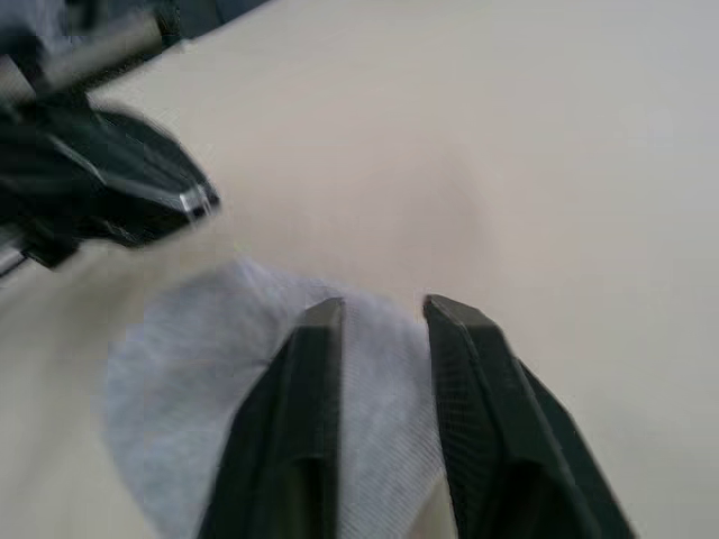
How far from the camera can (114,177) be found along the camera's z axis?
0.103m

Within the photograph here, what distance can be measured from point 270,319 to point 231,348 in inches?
0.51

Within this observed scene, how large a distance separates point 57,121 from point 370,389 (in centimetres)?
10.6

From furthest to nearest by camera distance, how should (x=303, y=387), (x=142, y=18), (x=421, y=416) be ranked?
(x=142, y=18), (x=421, y=416), (x=303, y=387)

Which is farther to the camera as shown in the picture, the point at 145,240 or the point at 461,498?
the point at 145,240

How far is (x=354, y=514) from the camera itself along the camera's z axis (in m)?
0.084

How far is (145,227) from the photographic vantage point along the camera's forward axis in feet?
0.374

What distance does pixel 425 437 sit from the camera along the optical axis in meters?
0.091

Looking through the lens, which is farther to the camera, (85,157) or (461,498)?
(85,157)

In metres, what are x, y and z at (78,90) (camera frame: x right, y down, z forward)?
(-0.082, -0.051, 0.126)

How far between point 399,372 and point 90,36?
0.131m

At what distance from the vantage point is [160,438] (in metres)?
0.110

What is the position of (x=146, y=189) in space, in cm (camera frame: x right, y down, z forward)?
(-5.0, -1.8, 10.2)

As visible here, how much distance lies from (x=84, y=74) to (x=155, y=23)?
0.027 meters

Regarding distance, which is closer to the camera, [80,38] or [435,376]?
[435,376]

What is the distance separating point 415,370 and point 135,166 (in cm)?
8.2

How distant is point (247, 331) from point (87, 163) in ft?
0.191

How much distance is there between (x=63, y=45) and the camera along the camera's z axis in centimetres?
12.5

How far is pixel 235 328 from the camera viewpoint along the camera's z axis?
124mm

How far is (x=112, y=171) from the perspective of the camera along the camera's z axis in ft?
0.341

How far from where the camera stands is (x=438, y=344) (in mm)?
86

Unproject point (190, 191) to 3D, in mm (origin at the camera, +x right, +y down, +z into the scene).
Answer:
(-39, -17, 102)

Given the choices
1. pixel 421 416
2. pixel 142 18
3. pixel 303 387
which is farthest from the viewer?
pixel 142 18
